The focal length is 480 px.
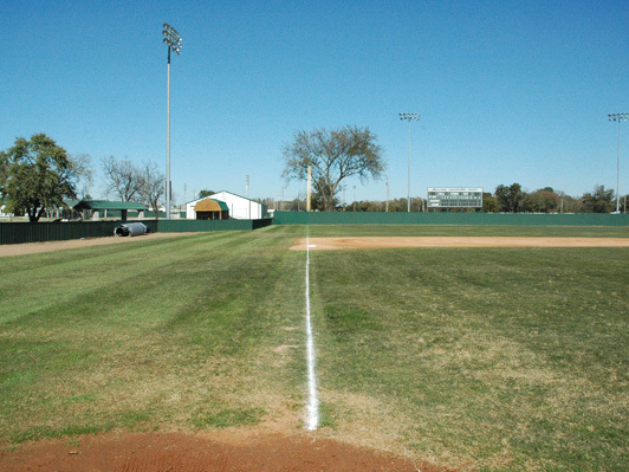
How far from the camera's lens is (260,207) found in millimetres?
78669

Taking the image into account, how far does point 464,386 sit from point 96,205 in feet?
215

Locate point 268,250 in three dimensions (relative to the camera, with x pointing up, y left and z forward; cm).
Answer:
(-64, 205, 2130)

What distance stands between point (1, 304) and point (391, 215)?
61358 millimetres

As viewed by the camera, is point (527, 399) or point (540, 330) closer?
point (527, 399)

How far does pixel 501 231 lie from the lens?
46.1 m

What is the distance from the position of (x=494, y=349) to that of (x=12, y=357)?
5983 mm

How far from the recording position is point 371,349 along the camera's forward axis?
6143 mm

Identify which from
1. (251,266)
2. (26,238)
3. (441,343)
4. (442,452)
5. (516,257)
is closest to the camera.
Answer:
(442,452)

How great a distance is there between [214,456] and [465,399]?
241 centimetres

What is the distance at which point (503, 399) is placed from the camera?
4.58m

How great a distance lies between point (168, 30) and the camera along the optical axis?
3874cm

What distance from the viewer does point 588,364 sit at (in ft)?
18.4

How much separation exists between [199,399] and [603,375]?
431 centimetres

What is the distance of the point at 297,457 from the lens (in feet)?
11.8

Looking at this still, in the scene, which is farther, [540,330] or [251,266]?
[251,266]

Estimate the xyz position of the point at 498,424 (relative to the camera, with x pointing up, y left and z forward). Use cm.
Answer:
(-160, -156, 406)

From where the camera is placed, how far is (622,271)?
13.9 metres

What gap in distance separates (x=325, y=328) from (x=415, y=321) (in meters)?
1.53

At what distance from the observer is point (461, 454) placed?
358 centimetres

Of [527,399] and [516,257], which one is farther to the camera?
[516,257]

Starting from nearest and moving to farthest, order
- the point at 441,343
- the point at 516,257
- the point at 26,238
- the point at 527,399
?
the point at 527,399, the point at 441,343, the point at 516,257, the point at 26,238

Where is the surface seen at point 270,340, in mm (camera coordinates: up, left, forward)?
(-1441, 614, 6564)
